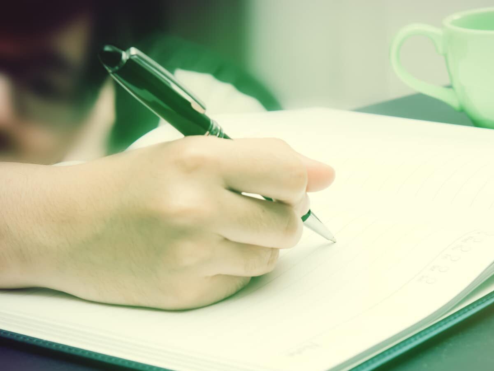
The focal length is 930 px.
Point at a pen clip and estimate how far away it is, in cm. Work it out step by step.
Pixel: (166, 78)
Opposite edges: (130, 48), (205, 109)
Apparent span = √((205 - 130)² + (109 - 48)²) = 97 px
True span ≈ 3.8 cm
Depth = focal length · true span / apparent span = 930 · 3.8 / 97 = 36.4 cm
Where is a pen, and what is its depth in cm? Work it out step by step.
Pixel: (172, 102)
Opposite edges: (105, 47), (334, 239)
Apparent span = √((334 - 105)² + (239 - 47)²) = 299 px
True span ≈ 11.7 cm
Depth = focal length · true span / apparent span = 930 · 11.7 / 299 = 36.4 cm
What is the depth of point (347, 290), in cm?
36.7
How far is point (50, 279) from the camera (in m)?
0.38
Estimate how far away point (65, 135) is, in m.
0.68
